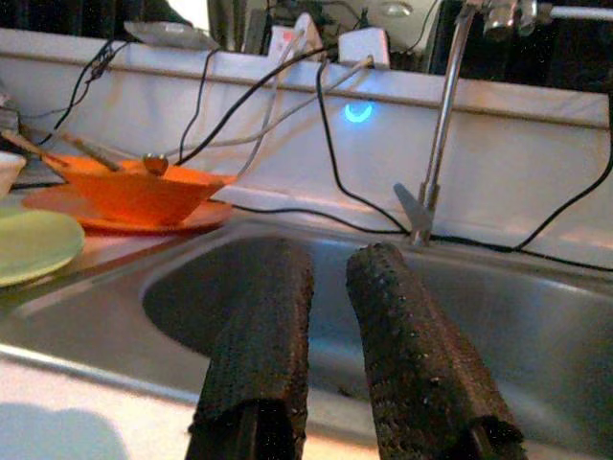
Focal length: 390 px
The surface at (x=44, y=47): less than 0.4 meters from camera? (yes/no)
no
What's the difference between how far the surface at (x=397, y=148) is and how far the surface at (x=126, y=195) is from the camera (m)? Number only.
0.197
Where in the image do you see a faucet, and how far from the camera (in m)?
(x=443, y=124), 0.499 meters
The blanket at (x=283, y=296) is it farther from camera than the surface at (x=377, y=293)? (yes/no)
can't see any blanket
